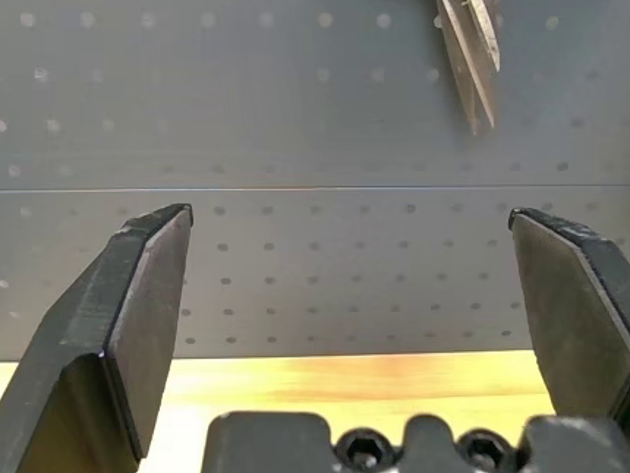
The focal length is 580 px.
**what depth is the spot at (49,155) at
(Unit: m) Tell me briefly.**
0.264 meters.

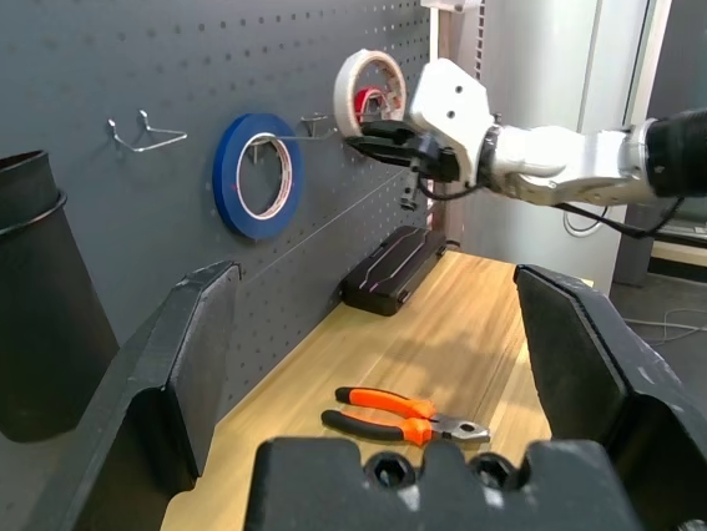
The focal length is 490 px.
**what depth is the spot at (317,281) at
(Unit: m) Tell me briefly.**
0.599 meters.

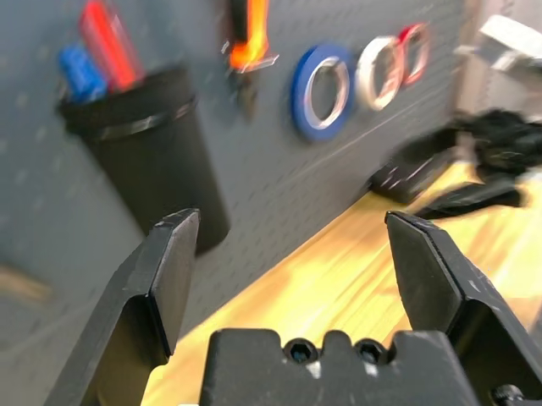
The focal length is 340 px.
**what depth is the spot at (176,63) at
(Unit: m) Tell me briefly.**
0.286 meters.

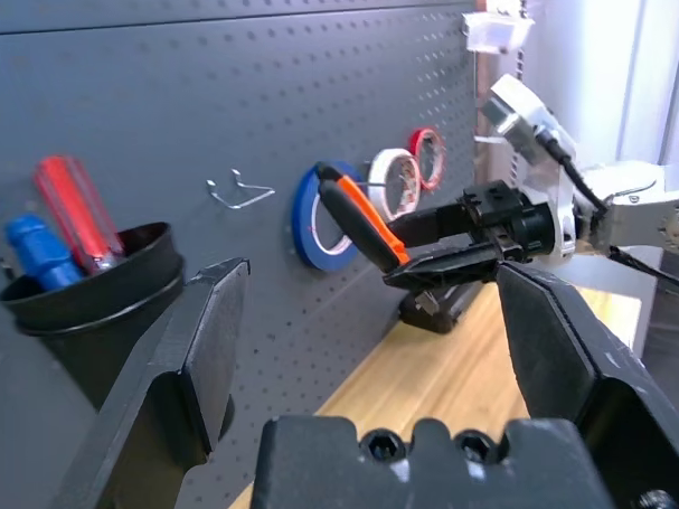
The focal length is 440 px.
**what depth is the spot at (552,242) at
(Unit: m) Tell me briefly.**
0.313 meters.

